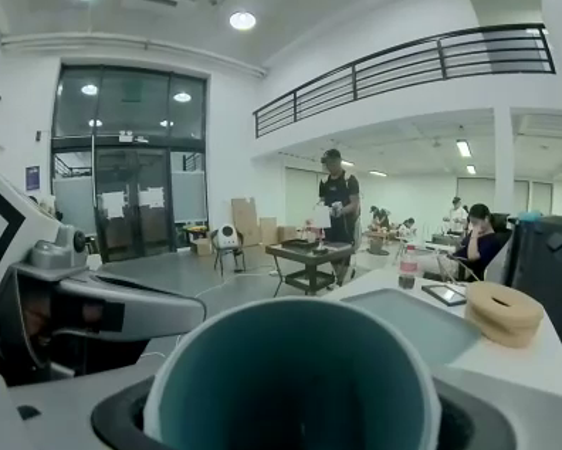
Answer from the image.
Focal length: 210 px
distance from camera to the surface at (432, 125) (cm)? 309.9
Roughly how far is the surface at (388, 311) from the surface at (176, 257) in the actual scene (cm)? 481.4
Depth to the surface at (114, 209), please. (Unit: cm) 414.8
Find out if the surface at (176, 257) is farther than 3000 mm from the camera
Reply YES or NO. YES
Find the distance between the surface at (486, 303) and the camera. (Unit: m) 0.377
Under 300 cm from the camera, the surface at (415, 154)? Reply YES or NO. NO
